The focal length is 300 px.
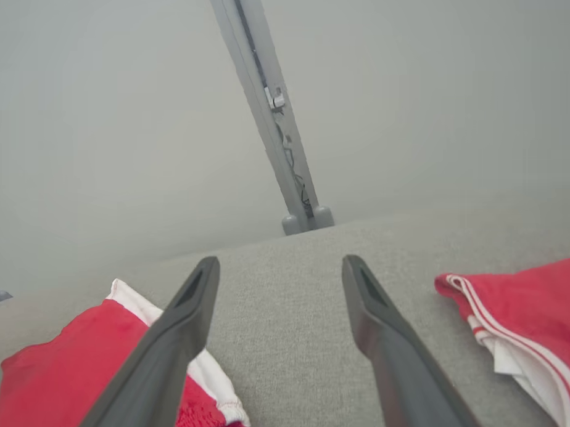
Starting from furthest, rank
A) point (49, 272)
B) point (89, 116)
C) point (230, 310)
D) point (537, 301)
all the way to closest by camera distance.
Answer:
point (49, 272) > point (89, 116) > point (230, 310) > point (537, 301)

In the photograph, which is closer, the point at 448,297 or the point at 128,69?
the point at 448,297

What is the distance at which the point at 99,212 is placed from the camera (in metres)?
0.732

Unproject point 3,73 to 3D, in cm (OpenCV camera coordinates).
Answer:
(-56.7, -28.4, 59.3)

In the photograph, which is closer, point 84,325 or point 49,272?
point 84,325

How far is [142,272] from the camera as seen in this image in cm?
45.6

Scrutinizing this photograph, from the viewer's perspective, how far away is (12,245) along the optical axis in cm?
81.0

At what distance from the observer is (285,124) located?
60.7 centimetres

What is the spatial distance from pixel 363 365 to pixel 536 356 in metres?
0.102

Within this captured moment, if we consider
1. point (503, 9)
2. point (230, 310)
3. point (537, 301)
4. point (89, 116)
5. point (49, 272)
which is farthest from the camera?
point (49, 272)

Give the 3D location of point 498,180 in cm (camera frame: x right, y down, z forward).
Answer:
(41.4, -6.3, 60.3)

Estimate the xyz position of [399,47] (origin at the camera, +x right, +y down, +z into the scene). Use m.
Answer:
(0.186, -0.271, 0.521)

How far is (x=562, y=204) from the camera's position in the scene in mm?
299

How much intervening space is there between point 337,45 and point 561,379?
0.532 m

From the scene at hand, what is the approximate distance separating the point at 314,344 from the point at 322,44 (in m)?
0.490

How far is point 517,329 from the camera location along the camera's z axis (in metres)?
0.185

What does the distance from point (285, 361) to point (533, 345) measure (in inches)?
6.46

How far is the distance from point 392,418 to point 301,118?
57.9 cm

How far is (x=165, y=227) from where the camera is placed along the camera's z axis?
735mm

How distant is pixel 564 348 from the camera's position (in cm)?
16.6

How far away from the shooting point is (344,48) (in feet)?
1.749

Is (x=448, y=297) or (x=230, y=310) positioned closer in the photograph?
(x=448, y=297)

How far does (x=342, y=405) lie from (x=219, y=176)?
1.776 feet
